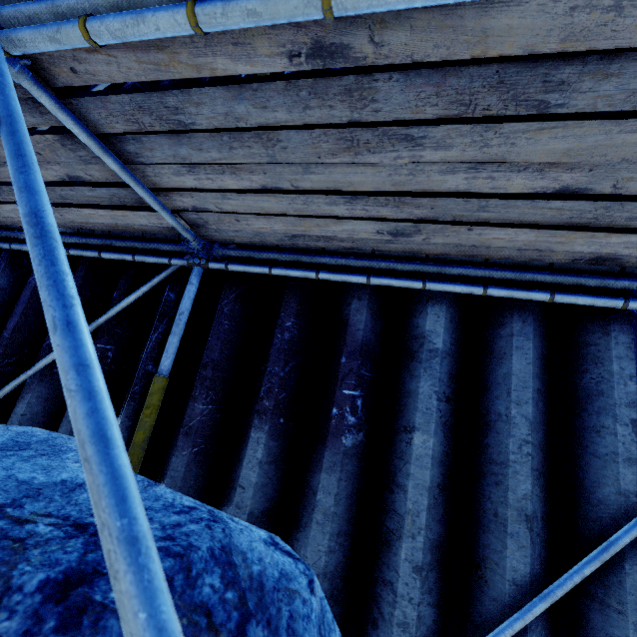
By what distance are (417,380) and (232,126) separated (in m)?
1.66

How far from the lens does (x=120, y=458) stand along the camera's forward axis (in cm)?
43

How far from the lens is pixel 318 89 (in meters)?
1.10

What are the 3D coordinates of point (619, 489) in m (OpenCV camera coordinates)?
(1.51, 0.86, 1.60)

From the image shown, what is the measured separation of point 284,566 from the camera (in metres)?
0.64

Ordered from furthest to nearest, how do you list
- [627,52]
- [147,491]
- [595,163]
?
1. [595,163]
2. [627,52]
3. [147,491]

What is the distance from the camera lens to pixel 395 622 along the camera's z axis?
5.30 ft

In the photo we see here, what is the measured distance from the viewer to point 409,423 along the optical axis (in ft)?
6.30

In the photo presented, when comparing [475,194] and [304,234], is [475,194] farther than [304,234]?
No

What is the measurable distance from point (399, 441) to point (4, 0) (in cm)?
254

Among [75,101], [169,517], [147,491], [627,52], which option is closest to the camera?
[169,517]

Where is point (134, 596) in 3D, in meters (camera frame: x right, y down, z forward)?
(-0.20, 0.31, 0.35)

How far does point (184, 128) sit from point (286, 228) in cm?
75

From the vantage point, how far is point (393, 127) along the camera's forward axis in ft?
3.88

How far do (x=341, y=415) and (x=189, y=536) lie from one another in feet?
4.74

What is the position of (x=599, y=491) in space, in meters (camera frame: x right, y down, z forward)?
(1.46, 0.90, 1.66)

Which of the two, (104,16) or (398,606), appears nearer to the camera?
(104,16)

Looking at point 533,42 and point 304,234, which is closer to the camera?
point 533,42

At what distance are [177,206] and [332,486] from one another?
6.40ft

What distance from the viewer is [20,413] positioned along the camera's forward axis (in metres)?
2.49

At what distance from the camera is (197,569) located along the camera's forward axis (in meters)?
0.54

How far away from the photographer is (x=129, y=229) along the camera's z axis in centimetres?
251

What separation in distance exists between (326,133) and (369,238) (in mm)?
730
